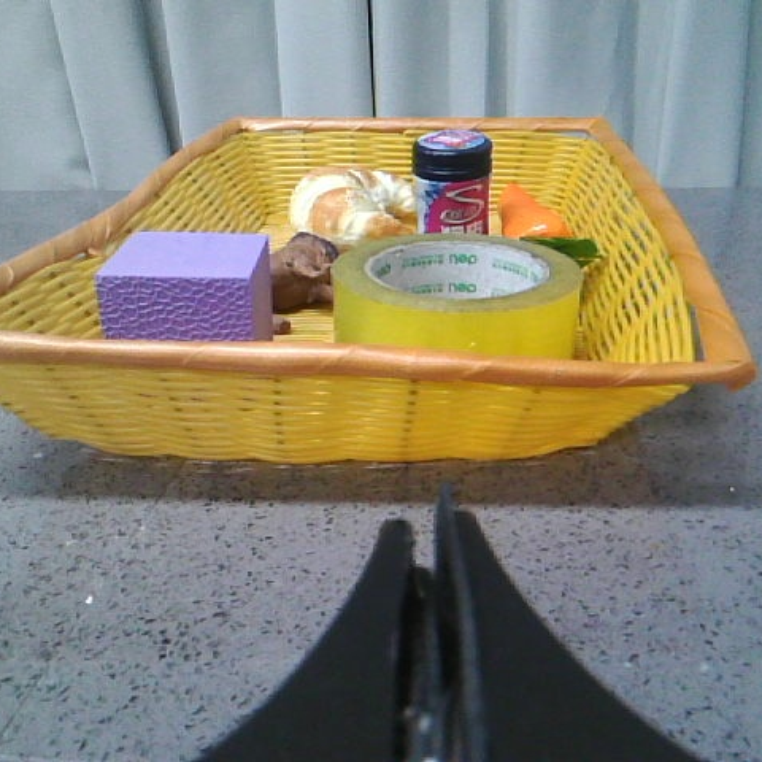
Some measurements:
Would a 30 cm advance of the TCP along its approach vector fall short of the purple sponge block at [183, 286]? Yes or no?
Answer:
No
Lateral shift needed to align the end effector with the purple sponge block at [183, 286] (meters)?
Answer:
left 0.099
